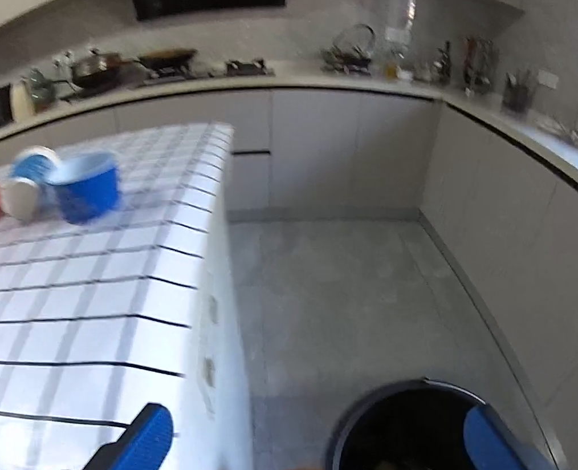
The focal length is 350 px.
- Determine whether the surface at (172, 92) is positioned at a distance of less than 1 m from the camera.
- no
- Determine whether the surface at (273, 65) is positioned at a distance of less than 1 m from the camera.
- no
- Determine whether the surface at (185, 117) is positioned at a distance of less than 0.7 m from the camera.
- no
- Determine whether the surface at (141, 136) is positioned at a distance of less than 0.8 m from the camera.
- yes
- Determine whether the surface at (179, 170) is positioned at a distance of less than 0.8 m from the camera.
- yes
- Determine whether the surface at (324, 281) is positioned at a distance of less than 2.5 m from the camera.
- yes
